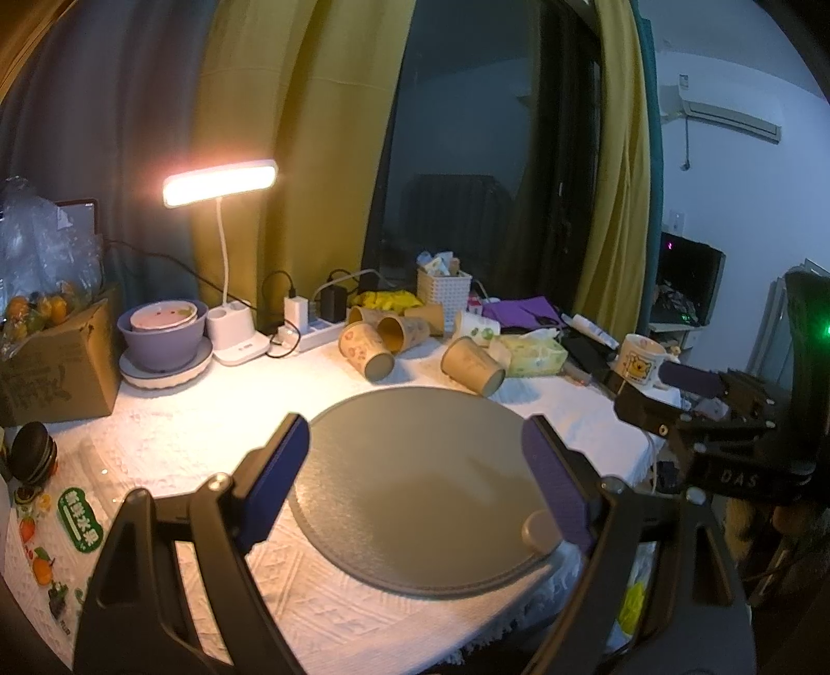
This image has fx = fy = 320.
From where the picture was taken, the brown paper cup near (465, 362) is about 46.1 cm away.
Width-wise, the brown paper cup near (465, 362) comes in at 6.0 cm.
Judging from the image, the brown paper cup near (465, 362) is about 9.8 cm long.
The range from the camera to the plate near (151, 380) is 33.2 cm.
